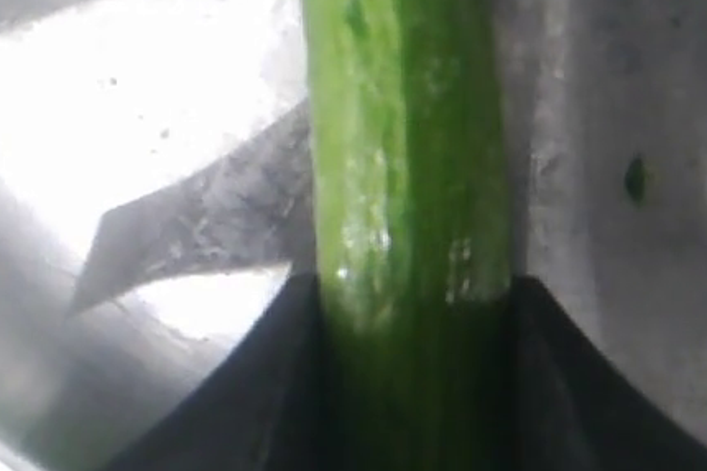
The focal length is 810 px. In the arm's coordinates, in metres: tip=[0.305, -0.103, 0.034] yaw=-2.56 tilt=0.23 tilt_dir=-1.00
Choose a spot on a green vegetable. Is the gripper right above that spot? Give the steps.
Green vegetable: at (406, 172)
Spot straight below the gripper: (414, 335)
Error right in the image ~ -0.002 m
Error up in the image ~ 0.029 m
Image right, in the arm's axes = (cos(yaw), sin(yaw)) = (cos(-2.56), sin(-2.56)) = (-0.836, -0.549)
Image up, in the arm's axes = (-sin(yaw), cos(yaw)) = (0.549, -0.836)
Move = error right * image right + error up * image up = -0.002 * (-0.836, -0.549) + 0.029 * (0.549, -0.836) = (0.018, -0.023) m
Target = tip + move = (0.305, -0.103) + (0.018, -0.023) = (0.323, -0.126) m
Distance to move = sqrt(0.018**2 + (-0.023)**2) = 0.029 m
Lined up (within 0.02 m)? 0.029 >= 0.02, so no
